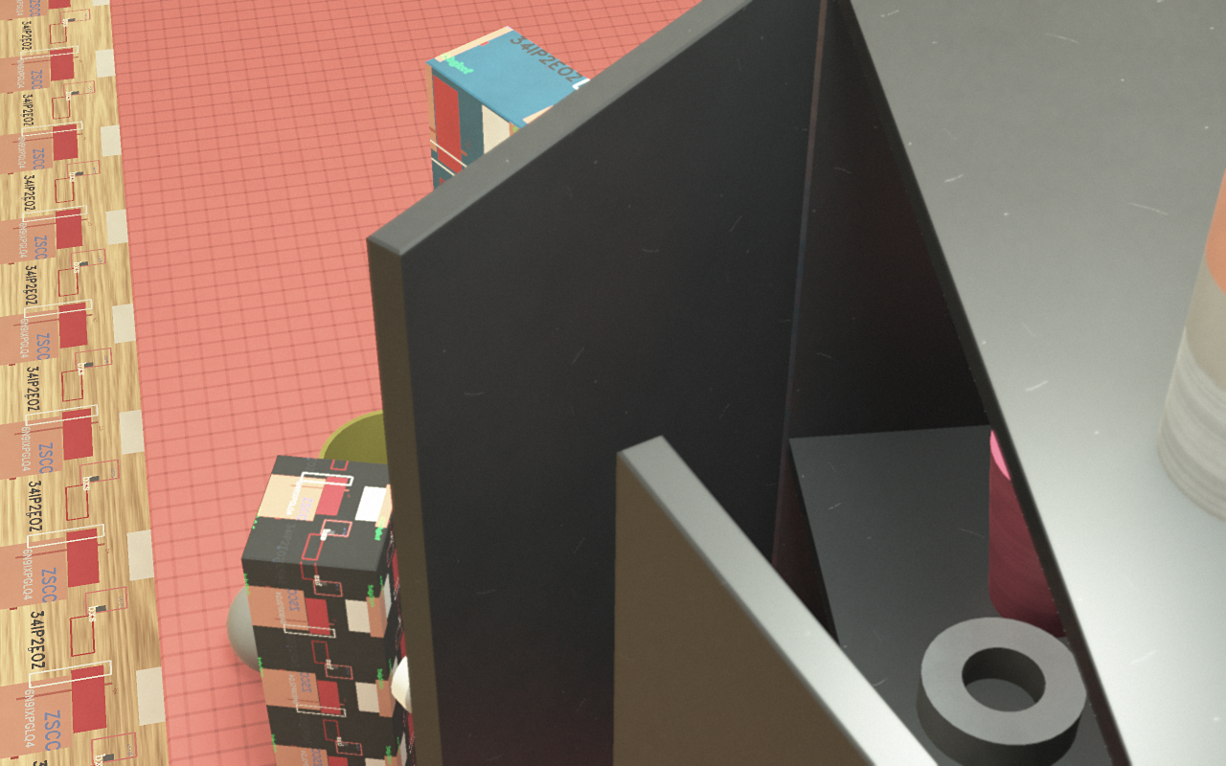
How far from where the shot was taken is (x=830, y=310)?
0.840 m

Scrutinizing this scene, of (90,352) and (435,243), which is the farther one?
(90,352)

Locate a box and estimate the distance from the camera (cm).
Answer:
(329,614), 92.3 cm

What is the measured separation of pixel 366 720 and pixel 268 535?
118 millimetres

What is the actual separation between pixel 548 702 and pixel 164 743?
1.304 m

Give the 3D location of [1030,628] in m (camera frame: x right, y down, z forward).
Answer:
(0.164, 0.096, 0.780)

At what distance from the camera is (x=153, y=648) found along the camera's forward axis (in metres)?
2.111

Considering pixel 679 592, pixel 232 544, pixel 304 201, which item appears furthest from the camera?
pixel 304 201

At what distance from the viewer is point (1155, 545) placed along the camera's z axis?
19.82 inches

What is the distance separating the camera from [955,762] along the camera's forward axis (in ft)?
2.476

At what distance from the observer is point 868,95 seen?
768 mm

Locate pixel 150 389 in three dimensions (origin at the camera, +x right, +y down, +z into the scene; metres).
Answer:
(-0.300, 0.004, 1.291)

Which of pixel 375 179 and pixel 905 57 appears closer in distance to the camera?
pixel 905 57

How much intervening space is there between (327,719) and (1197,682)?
585 millimetres

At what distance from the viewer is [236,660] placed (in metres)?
1.122

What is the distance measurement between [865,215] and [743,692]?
34.4 cm

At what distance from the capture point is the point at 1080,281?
58.2 centimetres

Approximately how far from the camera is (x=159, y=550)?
118.5 centimetres
